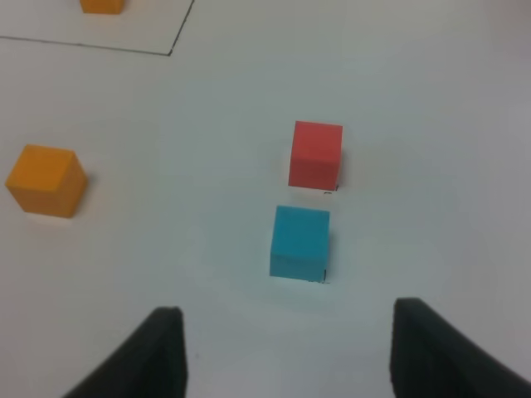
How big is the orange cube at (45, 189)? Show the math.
Actual size ≈ 5.5 cm
Edges: (41, 214), (52, 147)
Size in the image = √((52 - 41)² + (214 - 147)²) = 68 px
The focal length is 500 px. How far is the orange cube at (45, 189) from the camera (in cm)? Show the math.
Depth = focal length · actual size / size in the image = 500 · 5.5 / 68 = 40.4 cm
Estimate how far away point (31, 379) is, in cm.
8.7
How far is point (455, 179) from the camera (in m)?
0.455
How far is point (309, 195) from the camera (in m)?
0.439
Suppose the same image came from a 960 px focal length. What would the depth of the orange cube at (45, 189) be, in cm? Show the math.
Depth = focal length · actual size / size in the image = 960 · 5.5 / 68 = 77.6 cm
